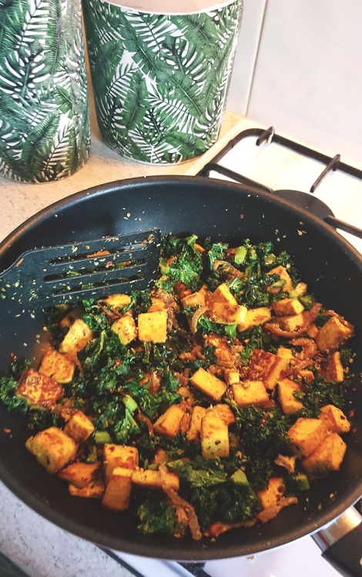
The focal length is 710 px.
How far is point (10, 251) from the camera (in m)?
0.465
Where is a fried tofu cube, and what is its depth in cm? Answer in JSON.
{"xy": [52, 448], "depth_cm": 42.9}
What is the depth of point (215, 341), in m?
0.518
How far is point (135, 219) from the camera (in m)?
0.548
